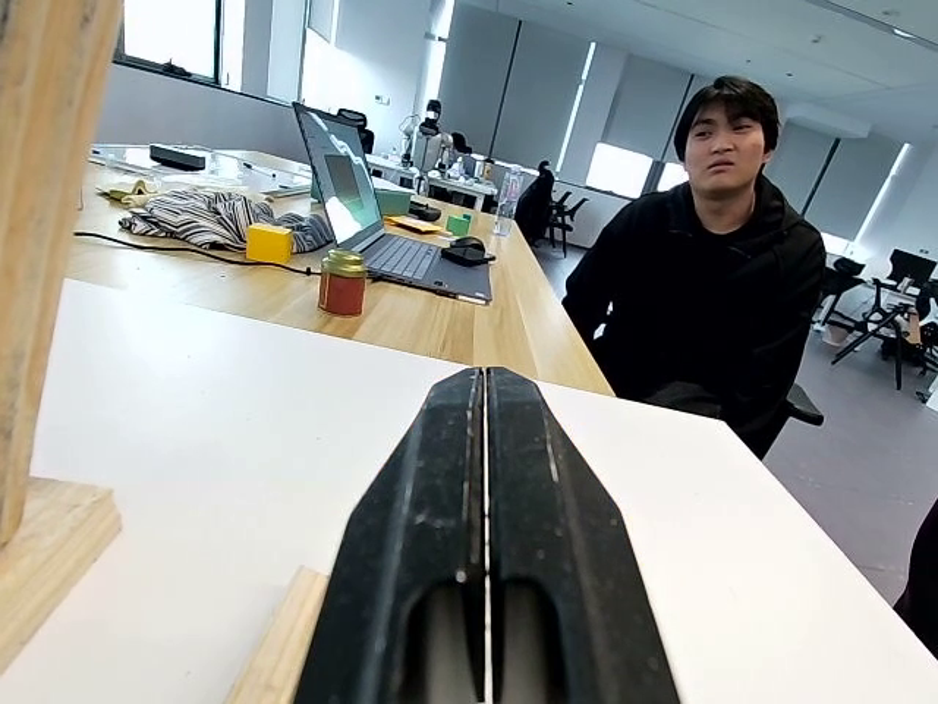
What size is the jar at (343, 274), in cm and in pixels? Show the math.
Physical span ≈ 7.5 cm
Edge pixels: (340, 313), (345, 251)
Span in the image = √((345 − 340)² + (313 − 251)²) = 62 px
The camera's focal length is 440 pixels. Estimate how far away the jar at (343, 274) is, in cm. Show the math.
Depth = focal length × physical span / span in the image = 440 × 7.5 / 62 = 53.2 cm
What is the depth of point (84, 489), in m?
0.201
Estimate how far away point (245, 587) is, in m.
0.198
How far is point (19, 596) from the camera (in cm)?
15.6
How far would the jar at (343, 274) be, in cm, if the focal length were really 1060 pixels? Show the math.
Depth = focal length × physical span / span in the image = 1060 × 7.5 / 62 = 128.2 cm
